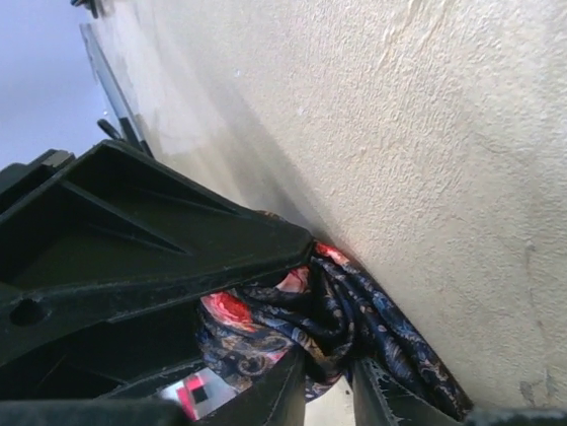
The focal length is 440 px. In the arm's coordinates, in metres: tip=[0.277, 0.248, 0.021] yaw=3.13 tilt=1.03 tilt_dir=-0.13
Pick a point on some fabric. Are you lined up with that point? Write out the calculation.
Fabric: pixel (326, 311)
Where the gripper would land if lowered straight down: (328, 357)
Offset right in the picture ≈ -0.005 m
Offset up in the picture ≈ 0.016 m
Picture right, in the arm's axes = (cos(yaw), sin(yaw)) = (cos(3.13), sin(3.13)) = (-1.000, 0.012)
Picture up, in the arm's axes = (-sin(yaw), cos(yaw)) = (-0.012, -1.000)
Move = offset right * picture right + offset up * picture up = -0.005 * (-1.000, 0.012) + 0.016 * (-0.012, -1.000) = (0.005, -0.016) m
New position = tip + move = (0.277, 0.248) + (0.005, -0.016) = (0.282, 0.232) m
Distance to move = sqrt(0.005^2 + (-0.016)^2) = 0.017 m
Lined up (within 0.02 m)? 0.017 < 0.02, so yes
